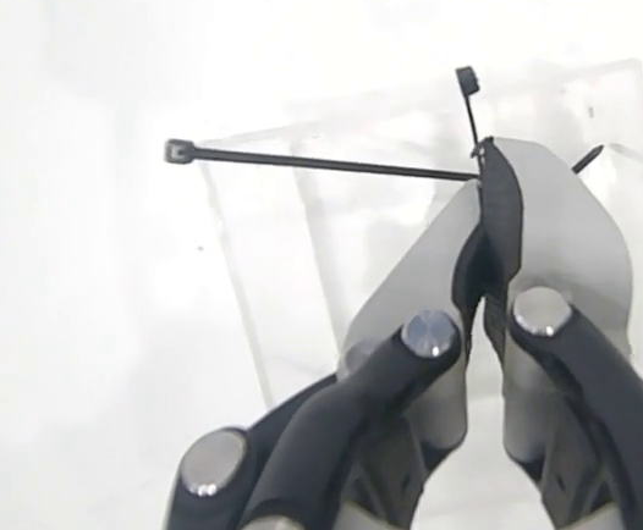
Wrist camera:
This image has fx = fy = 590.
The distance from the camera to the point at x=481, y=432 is 6.4 inches.
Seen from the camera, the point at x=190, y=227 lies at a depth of 6.8 inches.
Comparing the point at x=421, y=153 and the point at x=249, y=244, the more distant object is the point at x=249, y=244.
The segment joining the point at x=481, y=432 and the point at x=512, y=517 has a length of 1.2 inches.
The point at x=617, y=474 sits 2.3 inches from the camera.
